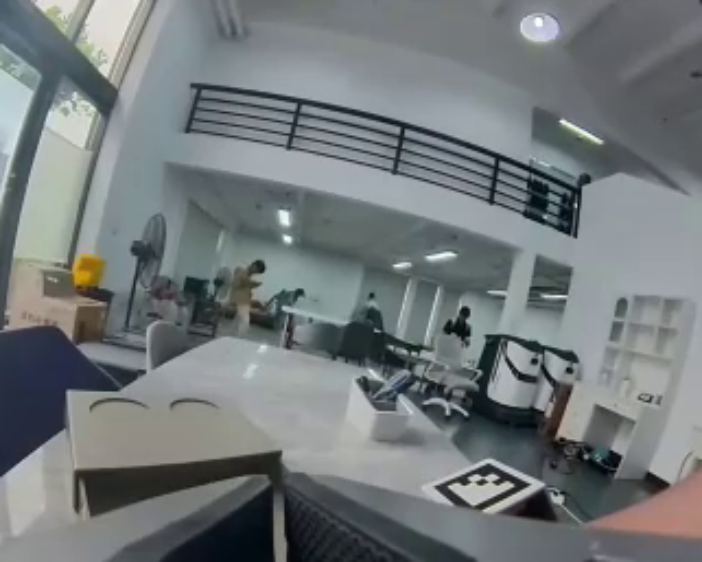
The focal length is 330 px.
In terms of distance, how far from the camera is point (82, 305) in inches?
78.50

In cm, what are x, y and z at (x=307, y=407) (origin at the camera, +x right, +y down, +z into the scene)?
(-9.1, 28.8, 70.8)

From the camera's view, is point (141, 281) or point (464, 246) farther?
point (464, 246)

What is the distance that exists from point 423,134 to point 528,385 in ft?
11.542

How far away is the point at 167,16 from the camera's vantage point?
2.927m

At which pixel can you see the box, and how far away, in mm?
(167, 445), 297 mm

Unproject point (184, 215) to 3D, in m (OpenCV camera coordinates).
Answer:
(-2.685, -1.136, 4.900)

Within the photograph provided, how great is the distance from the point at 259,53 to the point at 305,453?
5474 millimetres

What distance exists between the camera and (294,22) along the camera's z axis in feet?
14.081

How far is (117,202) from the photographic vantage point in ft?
9.749

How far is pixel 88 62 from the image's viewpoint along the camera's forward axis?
2.186 meters

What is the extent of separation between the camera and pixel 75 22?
188.7 cm

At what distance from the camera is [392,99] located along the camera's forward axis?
455.1cm

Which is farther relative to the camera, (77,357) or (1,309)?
(1,309)

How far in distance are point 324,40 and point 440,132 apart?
219.9 cm

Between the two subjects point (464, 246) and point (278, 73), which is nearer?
point (278, 73)

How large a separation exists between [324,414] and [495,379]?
373.5 centimetres

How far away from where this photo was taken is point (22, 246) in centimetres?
198.3
